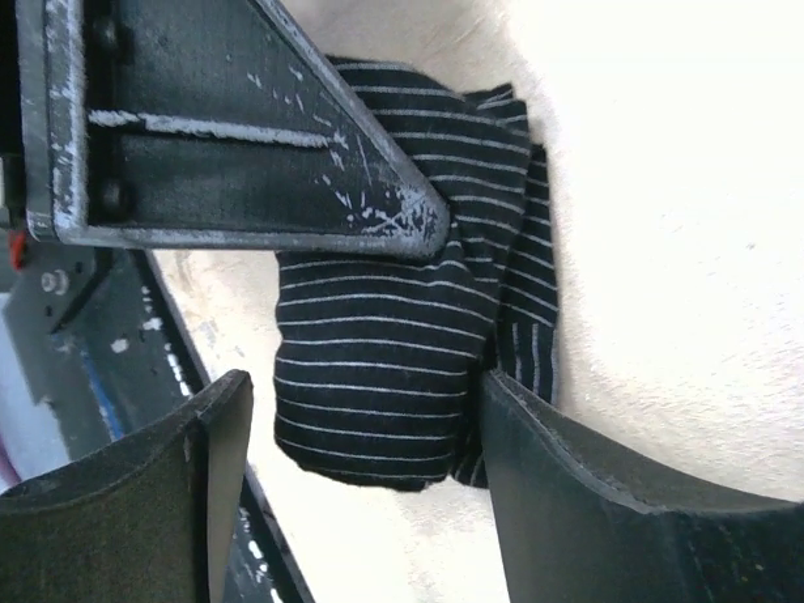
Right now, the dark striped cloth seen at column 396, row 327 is 0.020 m from the gripper tips.
